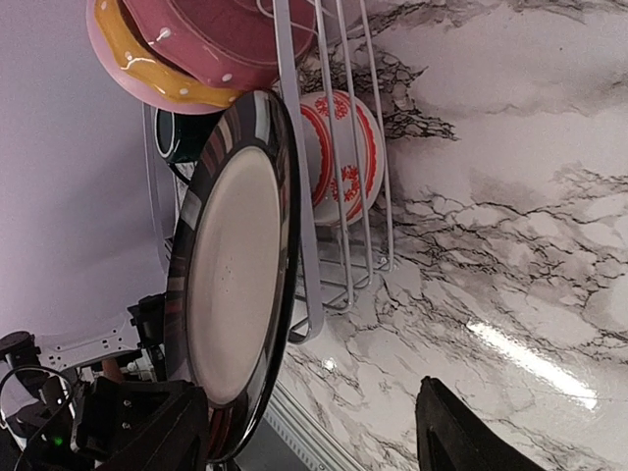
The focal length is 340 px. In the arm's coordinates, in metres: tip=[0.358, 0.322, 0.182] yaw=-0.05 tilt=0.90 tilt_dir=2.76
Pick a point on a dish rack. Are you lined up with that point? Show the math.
Dish rack: at (335, 284)
Going straight down, the gripper lands at: (502, 274)
Gap right in the image ~ -0.161 m
Gap up in the image ~ -0.048 m
Image right, in the arm's axes = (cos(yaw), sin(yaw)) = (cos(-0.05), sin(-0.05)) = (0.999, -0.050)
Image up, in the arm's axes = (-sin(yaw), cos(yaw)) = (0.050, 0.999)
Move = gap right * image right + gap up * image up = -0.161 * (0.999, -0.050) + (-0.048) * (0.050, 0.999) = (-0.163, -0.040) m
Goal = tip + move = (0.358, 0.322) + (-0.163, -0.040) = (0.195, 0.282) m
Length of the move = sqrt((-0.163)**2 + (-0.040)**2) = 0.168 m
Lined up (within 0.02 m)? 0.168 >= 0.02, so no
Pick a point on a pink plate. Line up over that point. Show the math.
Pink plate: at (138, 88)
Going straight down, the gripper lands at: (502, 274)
Gap right in the image ~ -0.209 m
Gap up in the image ~ 0.135 m
Image right, in the arm's axes = (cos(yaw), sin(yaw)) = (cos(-0.05), sin(-0.05)) = (0.999, -0.050)
Image up, in the arm's axes = (-sin(yaw), cos(yaw)) = (0.050, 0.999)
Move = gap right * image right + gap up * image up = -0.209 * (0.999, -0.050) + 0.135 * (0.050, 0.999) = (-0.202, 0.145) m
Goal = tip + move = (0.358, 0.322) + (-0.202, 0.145) = (0.156, 0.467) m
Length of the move = sqrt((-0.202)**2 + 0.145**2) = 0.249 m
Already lined up (within 0.02 m)? 0.249 >= 0.02, so no
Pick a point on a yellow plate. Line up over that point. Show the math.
Yellow plate: at (178, 87)
Going straight down, the gripper lands at: (502, 274)
Gap right in the image ~ -0.186 m
Gap up in the image ~ 0.131 m
Image right, in the arm's axes = (cos(yaw), sin(yaw)) = (cos(-0.05), sin(-0.05)) = (0.999, -0.050)
Image up, in the arm's axes = (-sin(yaw), cos(yaw)) = (0.050, 0.999)
Move = gap right * image right + gap up * image up = -0.186 * (0.999, -0.050) + 0.131 * (0.050, 0.999) = (-0.179, 0.140) m
Goal = tip + move = (0.358, 0.322) + (-0.179, 0.140) = (0.179, 0.462) m
Length of the move = sqrt((-0.179)**2 + 0.140**2) = 0.227 m
Already lined up (within 0.02 m)? 0.227 >= 0.02, so no
